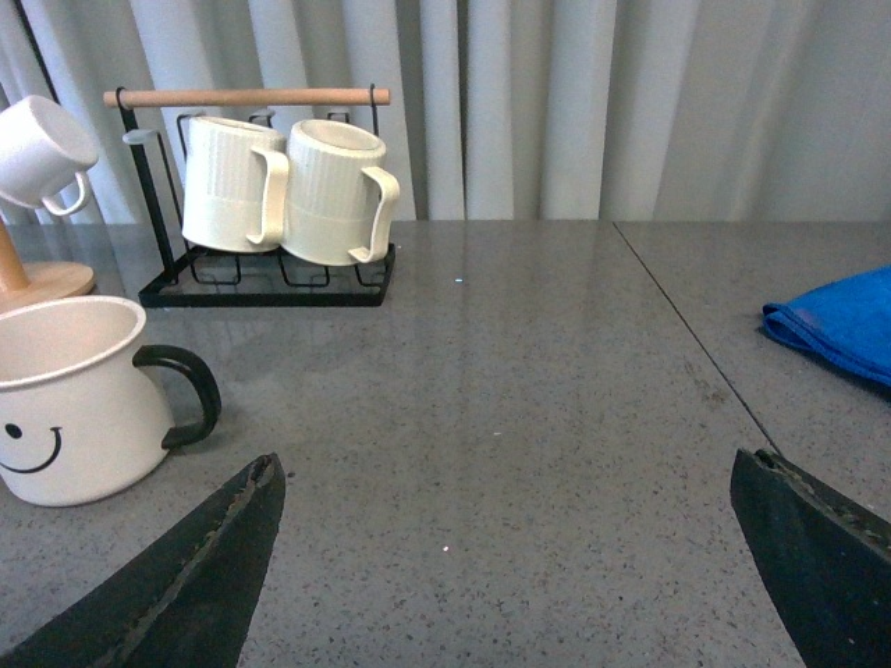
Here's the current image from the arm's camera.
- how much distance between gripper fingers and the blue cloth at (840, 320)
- 0.441 m
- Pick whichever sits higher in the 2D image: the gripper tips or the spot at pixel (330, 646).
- the gripper tips
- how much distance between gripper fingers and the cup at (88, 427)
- 0.259 m
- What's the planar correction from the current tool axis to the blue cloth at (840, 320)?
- 0.296 m right, 0.129 m down
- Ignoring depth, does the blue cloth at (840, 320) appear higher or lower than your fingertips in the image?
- higher
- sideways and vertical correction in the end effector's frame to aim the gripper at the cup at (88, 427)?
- 0.189 m left, 0.107 m down
